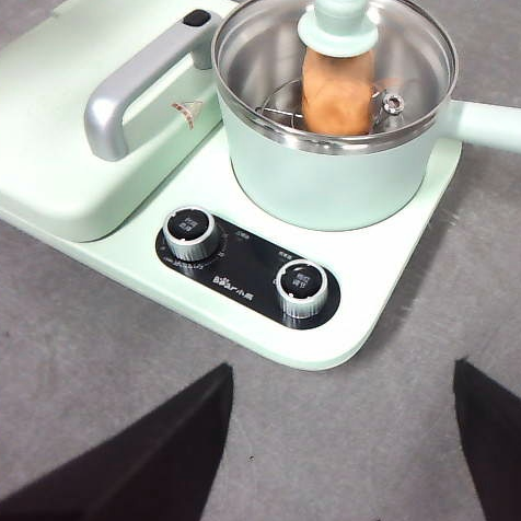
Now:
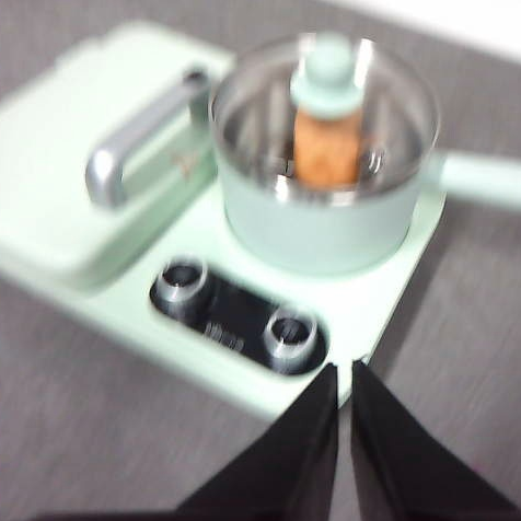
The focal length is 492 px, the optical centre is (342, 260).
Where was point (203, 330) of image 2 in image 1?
[211, 283]
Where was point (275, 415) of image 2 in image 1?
[287, 364]
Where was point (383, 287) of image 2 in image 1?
[396, 240]
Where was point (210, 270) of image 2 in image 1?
[216, 223]
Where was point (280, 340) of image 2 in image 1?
[289, 295]
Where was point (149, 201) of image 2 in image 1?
[152, 151]
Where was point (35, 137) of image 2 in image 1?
[33, 84]
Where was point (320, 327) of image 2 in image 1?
[330, 282]
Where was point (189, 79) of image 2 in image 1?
[191, 21]
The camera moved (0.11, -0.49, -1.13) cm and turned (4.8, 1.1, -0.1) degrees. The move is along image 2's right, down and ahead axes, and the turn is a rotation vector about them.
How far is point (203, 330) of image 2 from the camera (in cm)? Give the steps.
Match in image 1: (211, 283)
Lens distortion: small
Without the rotation = (211, 283) rotated by (-4.8, -1.1, 0.1) degrees = (200, 325)
Disparity in y = 325 - 330 = -5 px, too small to triangulate
Estimated depth ≈ 33.5 cm
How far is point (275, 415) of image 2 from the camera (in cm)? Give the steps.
Match in image 1: (287, 364)
Lens distortion: small
Without the rotation = (287, 364) rotated by (-4.8, -1.1, 0.1) degrees = (276, 408)
Disparity in y = 408 - 415 = -7 px, too small to triangulate
Estimated depth ≈ 31.7 cm
